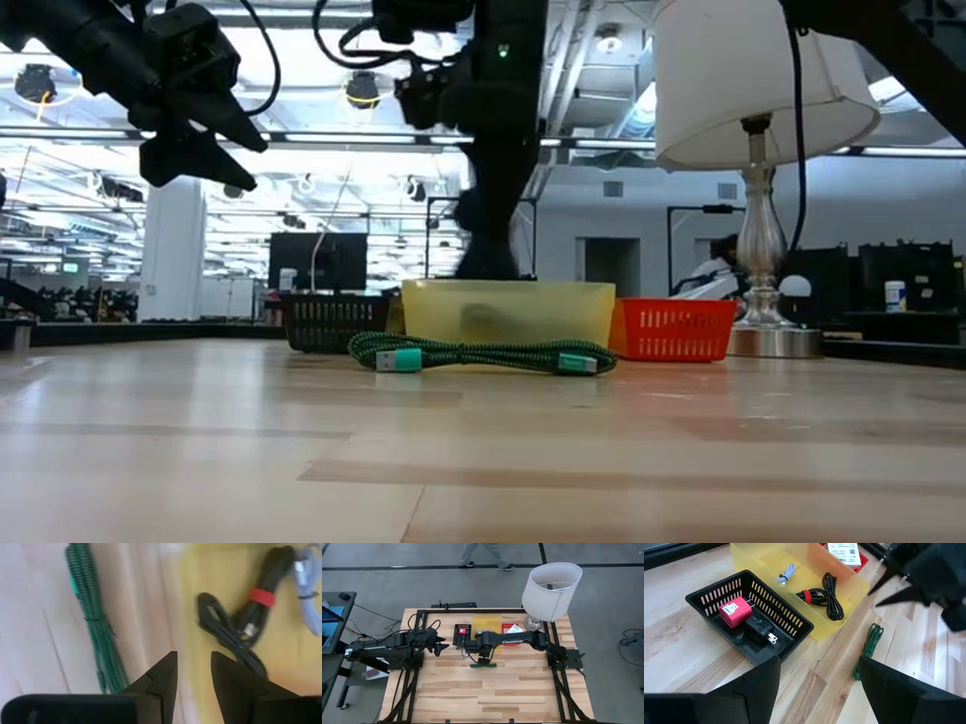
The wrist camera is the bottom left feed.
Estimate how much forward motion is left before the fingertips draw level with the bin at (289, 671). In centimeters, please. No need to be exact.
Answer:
The bin at (289, 671): 12 cm.
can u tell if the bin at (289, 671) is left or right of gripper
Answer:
Confirmed: right.
